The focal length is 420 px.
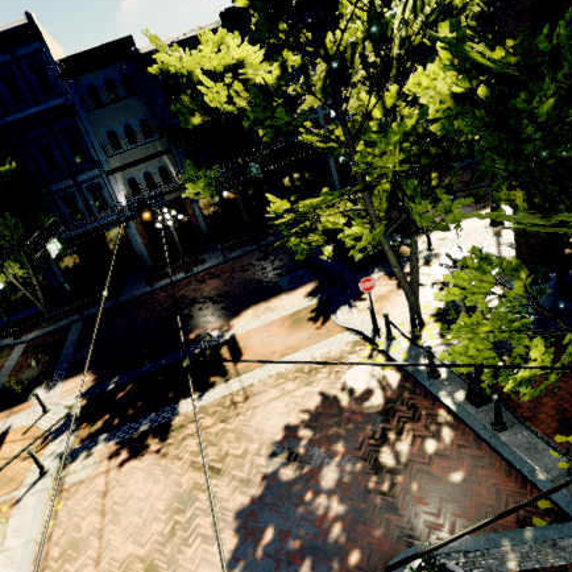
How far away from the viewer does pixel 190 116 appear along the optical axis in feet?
64.3

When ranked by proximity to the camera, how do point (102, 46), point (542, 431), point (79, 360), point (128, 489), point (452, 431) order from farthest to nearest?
1. point (102, 46)
2. point (79, 360)
3. point (128, 489)
4. point (452, 431)
5. point (542, 431)

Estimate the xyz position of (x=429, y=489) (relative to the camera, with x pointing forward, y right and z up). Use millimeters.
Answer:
(8240, 2630, -3819)

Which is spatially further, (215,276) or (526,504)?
(215,276)

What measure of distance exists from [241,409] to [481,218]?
862 centimetres

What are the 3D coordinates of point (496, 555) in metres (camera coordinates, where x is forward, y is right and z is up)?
(6.86, 3.18, -4.14)

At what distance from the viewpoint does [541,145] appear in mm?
4911

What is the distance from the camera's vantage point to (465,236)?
55.9 feet

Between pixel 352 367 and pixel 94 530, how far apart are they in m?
7.58

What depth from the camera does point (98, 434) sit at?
12322 millimetres

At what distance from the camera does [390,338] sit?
40.6 feet

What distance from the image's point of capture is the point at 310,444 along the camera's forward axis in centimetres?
991

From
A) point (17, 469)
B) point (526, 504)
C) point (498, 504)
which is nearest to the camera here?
point (526, 504)

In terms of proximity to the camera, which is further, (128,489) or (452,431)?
(128,489)

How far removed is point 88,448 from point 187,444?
334cm

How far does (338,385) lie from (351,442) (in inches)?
78.9

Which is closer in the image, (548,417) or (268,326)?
(548,417)

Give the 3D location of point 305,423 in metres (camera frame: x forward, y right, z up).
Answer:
(10.55, 0.42, -3.41)

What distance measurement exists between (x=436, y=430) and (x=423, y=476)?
47.9 inches

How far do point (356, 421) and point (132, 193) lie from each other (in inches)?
743

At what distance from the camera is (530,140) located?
17.1ft

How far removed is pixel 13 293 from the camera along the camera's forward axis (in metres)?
24.9

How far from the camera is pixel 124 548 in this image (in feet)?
28.3
